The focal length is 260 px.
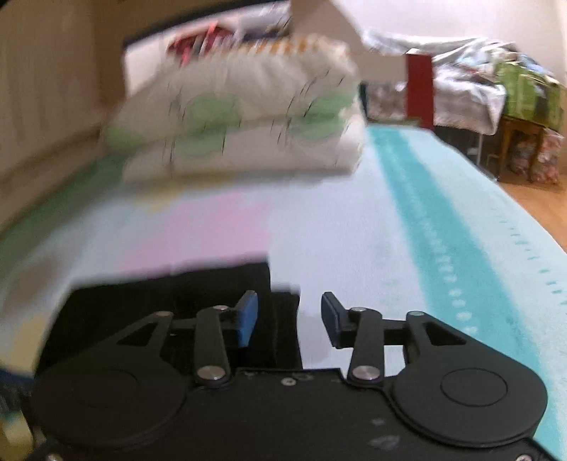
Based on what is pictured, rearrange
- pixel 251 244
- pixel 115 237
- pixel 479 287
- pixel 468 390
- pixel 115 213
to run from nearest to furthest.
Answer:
pixel 468 390
pixel 479 287
pixel 251 244
pixel 115 237
pixel 115 213

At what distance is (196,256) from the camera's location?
1.186ft

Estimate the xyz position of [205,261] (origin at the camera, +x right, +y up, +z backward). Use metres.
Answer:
(-0.114, -0.033, -0.348)

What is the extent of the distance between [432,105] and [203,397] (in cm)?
108.8

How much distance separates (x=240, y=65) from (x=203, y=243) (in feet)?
1.27

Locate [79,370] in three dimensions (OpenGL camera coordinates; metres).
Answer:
(-0.054, -0.034, -0.046)

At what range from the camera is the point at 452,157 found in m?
0.59

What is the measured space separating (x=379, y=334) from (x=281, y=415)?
4.3cm

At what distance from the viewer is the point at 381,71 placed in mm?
778

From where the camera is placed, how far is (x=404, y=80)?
2.553 feet

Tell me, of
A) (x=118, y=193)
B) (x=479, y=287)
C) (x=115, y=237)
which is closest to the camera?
(x=479, y=287)

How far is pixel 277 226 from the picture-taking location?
1.324ft

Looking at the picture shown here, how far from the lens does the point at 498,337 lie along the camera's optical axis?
186 mm

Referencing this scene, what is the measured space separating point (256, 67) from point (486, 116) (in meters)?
1.28

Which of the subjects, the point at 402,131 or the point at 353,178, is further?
the point at 402,131

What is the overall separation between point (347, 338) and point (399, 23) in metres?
2.12

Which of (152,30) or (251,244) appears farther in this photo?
(152,30)

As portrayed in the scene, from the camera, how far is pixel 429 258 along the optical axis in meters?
0.30

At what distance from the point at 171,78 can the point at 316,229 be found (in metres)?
0.49

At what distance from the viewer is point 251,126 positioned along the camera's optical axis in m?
0.53

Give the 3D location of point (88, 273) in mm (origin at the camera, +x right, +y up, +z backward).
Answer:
(-339, -60, -353)

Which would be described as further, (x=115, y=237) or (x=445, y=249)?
(x=115, y=237)

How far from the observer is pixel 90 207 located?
0.62 metres
